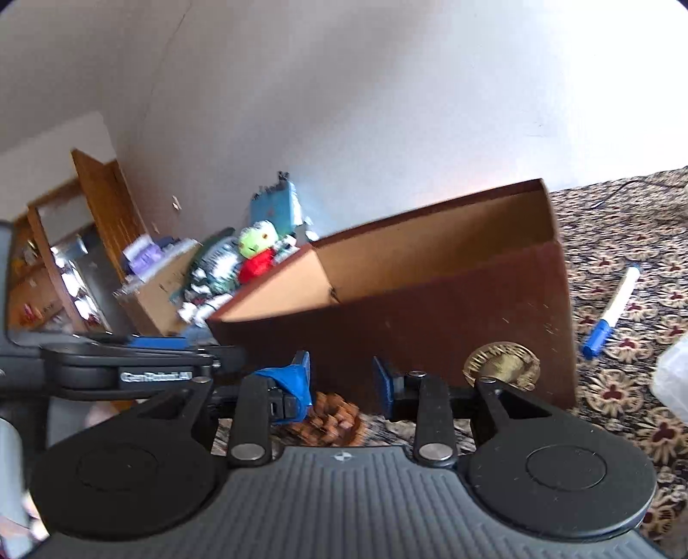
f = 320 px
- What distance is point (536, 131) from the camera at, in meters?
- 0.550 meters.
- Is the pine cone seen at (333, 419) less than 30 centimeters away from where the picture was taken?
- Yes.
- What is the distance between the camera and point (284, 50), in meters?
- 0.797 meters.
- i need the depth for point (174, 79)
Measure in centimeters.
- 115.9 centimeters.
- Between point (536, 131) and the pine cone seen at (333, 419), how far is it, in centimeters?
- 68.5 centimeters.
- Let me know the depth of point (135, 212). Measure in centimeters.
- 219.1 centimeters.
